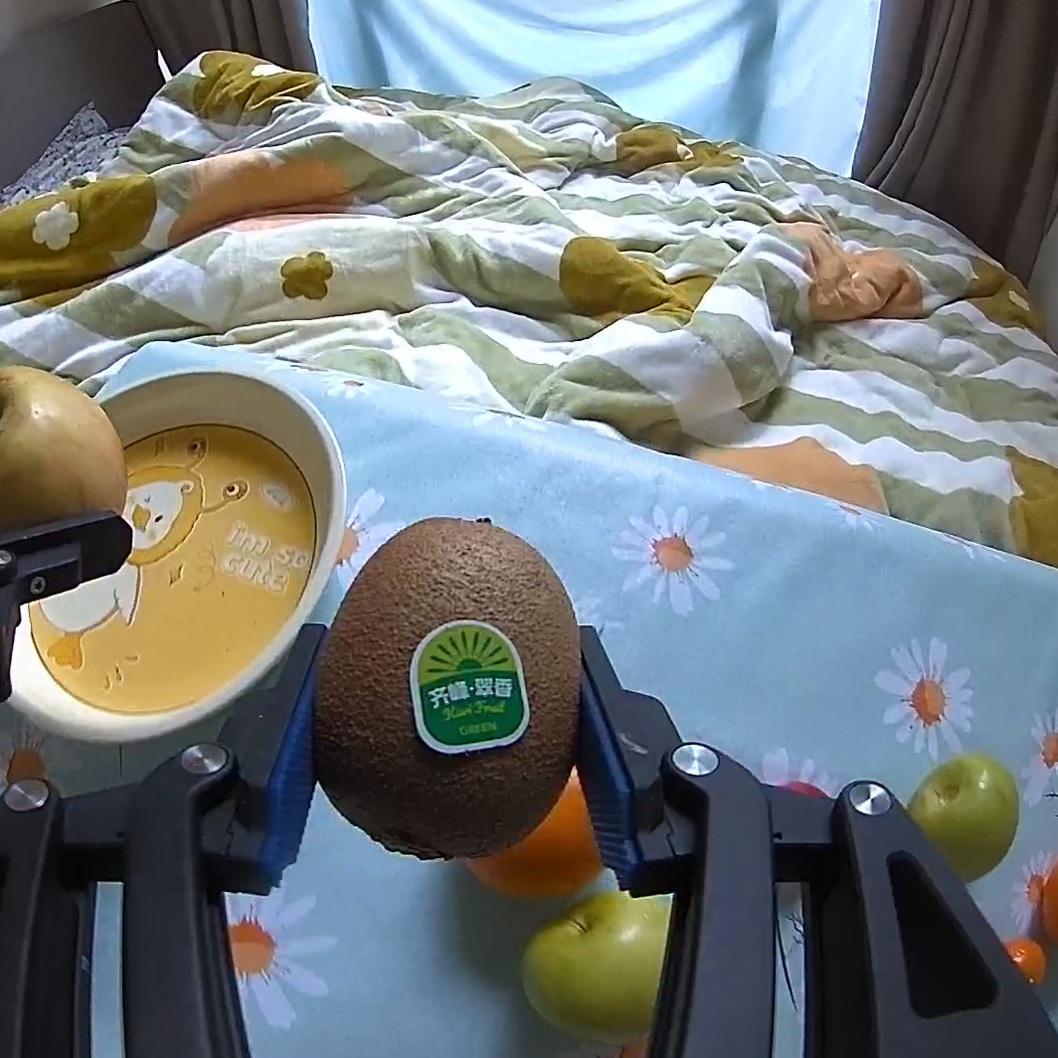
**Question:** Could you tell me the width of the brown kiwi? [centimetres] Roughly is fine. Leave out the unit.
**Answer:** 4

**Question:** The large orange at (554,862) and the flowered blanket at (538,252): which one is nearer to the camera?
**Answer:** large orange

